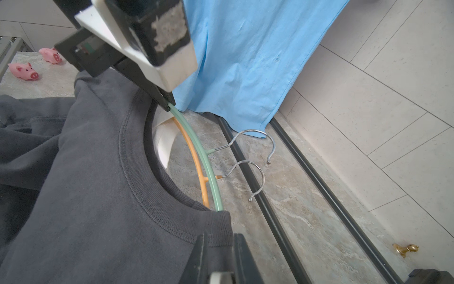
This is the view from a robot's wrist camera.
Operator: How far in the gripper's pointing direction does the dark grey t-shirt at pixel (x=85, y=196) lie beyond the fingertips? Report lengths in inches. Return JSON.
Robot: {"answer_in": 1.6}
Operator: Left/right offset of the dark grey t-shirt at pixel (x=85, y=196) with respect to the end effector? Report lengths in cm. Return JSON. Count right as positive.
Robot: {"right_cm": -11.4}
